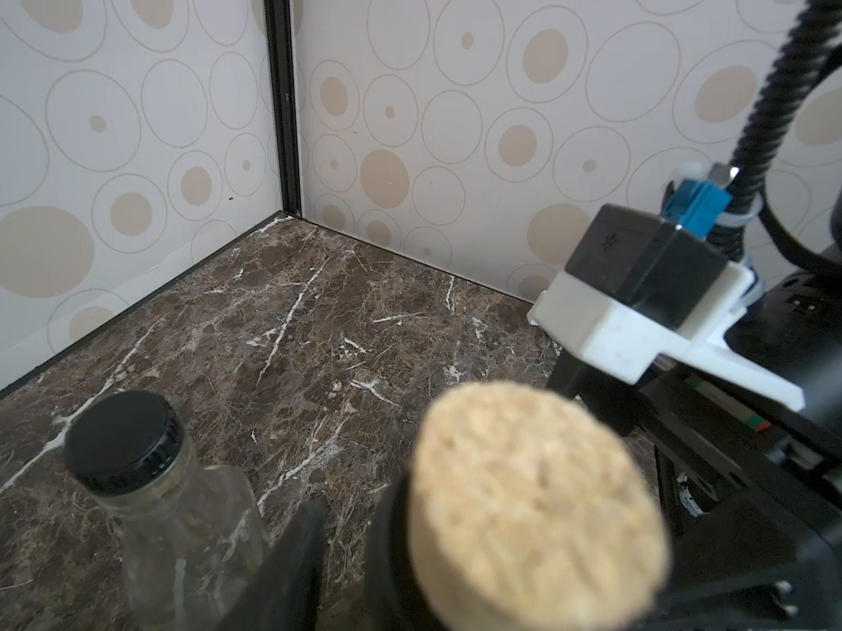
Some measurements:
Ignoring sideways offset, the bottle is ahead of the fingertips along the gripper's pointing direction by 2.3 cm.
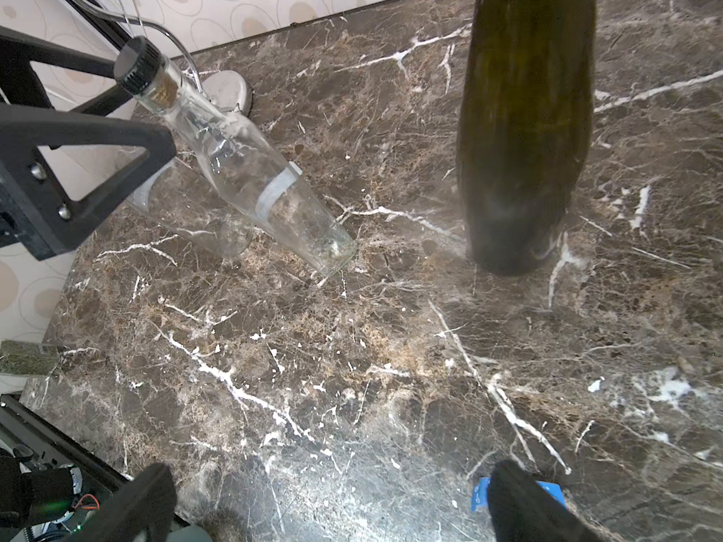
Ignoring sideways offset, the small blue scrap is ahead of the fingertips along the gripper's pointing direction by 11.9 cm.
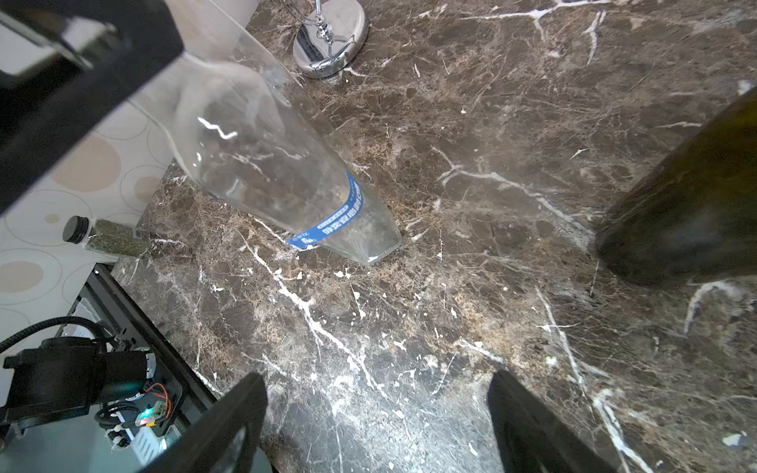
Ignoring sideways offset, the blue label is ahead of the fingertips along the gripper's pointing direction by 11.1 cm.
